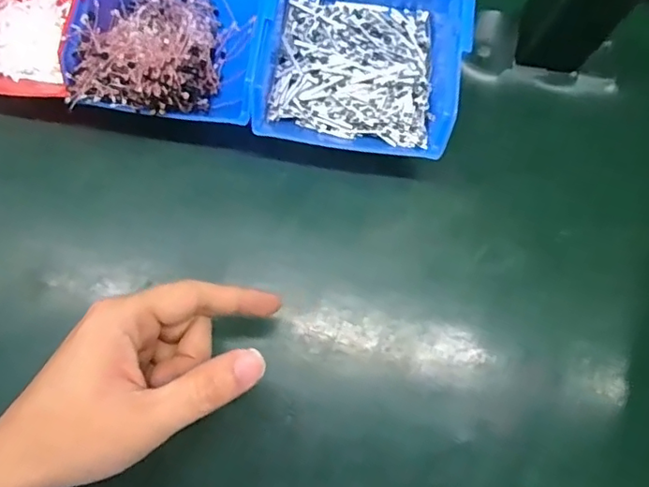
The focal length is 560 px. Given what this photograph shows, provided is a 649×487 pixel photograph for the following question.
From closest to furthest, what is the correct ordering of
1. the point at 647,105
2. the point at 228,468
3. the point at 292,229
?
1. the point at 228,468
2. the point at 292,229
3. the point at 647,105

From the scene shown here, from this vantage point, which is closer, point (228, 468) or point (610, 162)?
point (228, 468)

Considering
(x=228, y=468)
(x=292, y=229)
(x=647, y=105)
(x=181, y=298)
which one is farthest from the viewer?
(x=647, y=105)

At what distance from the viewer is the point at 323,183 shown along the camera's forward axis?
0.381 metres

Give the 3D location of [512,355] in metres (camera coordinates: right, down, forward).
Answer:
(0.115, 0.069, 0.372)

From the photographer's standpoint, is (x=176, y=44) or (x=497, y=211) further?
(x=497, y=211)

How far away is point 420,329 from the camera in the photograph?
36.8 centimetres

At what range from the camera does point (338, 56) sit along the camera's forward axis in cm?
39.0

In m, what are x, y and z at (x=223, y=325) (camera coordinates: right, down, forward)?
(-0.067, 0.054, 0.369)

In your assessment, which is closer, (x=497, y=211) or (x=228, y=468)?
(x=228, y=468)

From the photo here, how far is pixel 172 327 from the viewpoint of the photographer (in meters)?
0.284

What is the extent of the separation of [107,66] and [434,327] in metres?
0.262

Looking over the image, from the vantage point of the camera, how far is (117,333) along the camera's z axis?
25.1 cm

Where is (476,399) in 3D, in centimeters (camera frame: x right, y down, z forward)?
(9.2, 9.5, 36.7)

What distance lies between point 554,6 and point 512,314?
0.630ft

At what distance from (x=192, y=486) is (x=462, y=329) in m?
0.193

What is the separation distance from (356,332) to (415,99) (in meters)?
0.158

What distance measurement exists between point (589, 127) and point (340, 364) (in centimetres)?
24.2

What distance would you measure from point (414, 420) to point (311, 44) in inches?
10.17

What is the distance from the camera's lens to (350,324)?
0.363 metres

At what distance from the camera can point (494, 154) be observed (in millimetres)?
407

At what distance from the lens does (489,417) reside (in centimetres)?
36.6

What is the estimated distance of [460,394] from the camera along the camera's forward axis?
36.6cm
